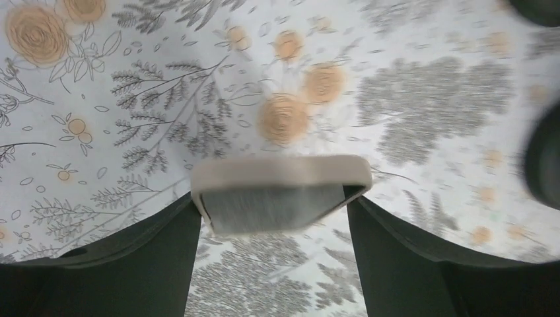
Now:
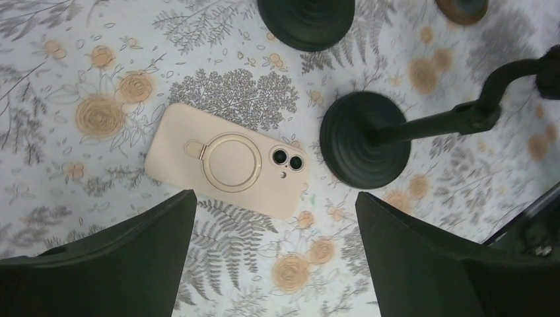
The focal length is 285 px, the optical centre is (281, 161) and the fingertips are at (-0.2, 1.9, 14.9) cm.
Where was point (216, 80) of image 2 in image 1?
[415, 73]
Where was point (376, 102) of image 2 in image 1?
out of view
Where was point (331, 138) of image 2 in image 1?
[541, 159]
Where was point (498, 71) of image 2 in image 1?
out of view
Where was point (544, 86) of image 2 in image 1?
out of view
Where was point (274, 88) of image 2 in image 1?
[484, 83]
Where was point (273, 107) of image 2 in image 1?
[476, 108]
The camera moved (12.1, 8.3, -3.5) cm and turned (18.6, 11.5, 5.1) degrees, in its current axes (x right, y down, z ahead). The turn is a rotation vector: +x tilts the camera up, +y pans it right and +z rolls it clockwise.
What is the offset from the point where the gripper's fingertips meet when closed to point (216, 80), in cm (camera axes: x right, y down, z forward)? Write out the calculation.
Same point in image 1: (415, 73)
Lens distortion: small
Without the rotation = (415, 73) rotated by (-18.6, -11.5, -5.1) degrees = (342, 163)
Parallax in x = 342 - 216 = 126 px
Pixels from centre = 342 - 281 = 61 px
Depth = (focal length * move right - pixels from centre * move ahead) / parallax = (285 * 12.1 - 61 * (-3.5)) / 126 = (3448.5 - (-213.5)) / 126 = 3662 / 126 = 29.1 cm
Right of the camera = (x - centre x) * depth / focal length = (216 - 281) * 29.1 / 285 = -6.6 cm
Down from the camera = (y - centre y) * depth / focal length = (80 - 161) * 29.1 / 285 = -8.3 cm
Offset = (right, down, depth) - fingertips = (-6.6, -8.3, 29.1) - (-0.2, 1.9, 14.9) = (-6.4, -10.2, 14.2) cm
If I closed now, would that point be between the fingertips? no
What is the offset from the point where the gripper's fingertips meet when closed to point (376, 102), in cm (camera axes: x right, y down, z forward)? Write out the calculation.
Same point in image 1: out of view, so can't triangulate
Depth ~ 31.9 cm
Right of the camera = (x - centre x) * depth / focal length = (376 - 281) * 31.9 / 285 = 10.6 cm
Down from the camera = (y - centre y) * depth / focal length = (102 - 161) * 31.9 / 285 = -6.6 cm
Offset = (right, down, depth) - fingertips = (10.6, -6.6, 31.9) - (-0.2, 1.9, 14.9) = (10.8, -8.5, 17.0) cm
If I closed now, would that point be between the fingertips? no
